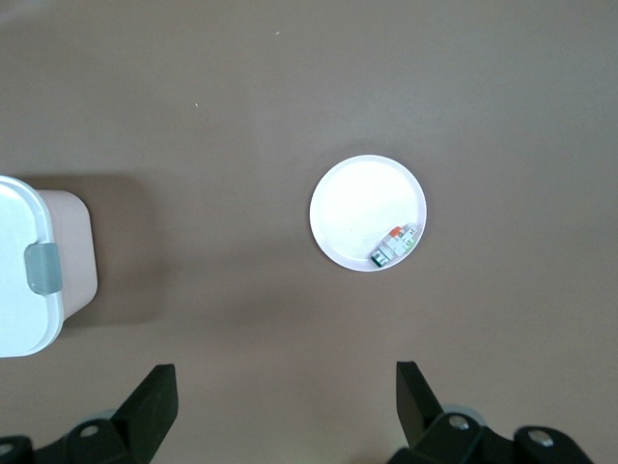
Q1. Distance of the point at (339, 417) from the lens?
(A) 66.0 cm (B) 44.9 cm
A1. A

Q2. Depth estimate for the point at (109, 356), please.
(A) 43.5 cm (B) 64.9 cm
A2. B

Q3. Please tell me the depth of the point at (70, 18) as seen from the camera.
(A) 57.4 cm (B) 23.0 cm (C) 90.7 cm (D) 36.3 cm
A3. A

Q4. What is the Euclidean distance between the point at (70, 18) and the point at (501, 389)?
(A) 54.9 cm (B) 93.3 cm
A4. B

Q5. Is the point at (501, 389) less than 200 cm from the camera?
(A) Yes (B) No
A5. A

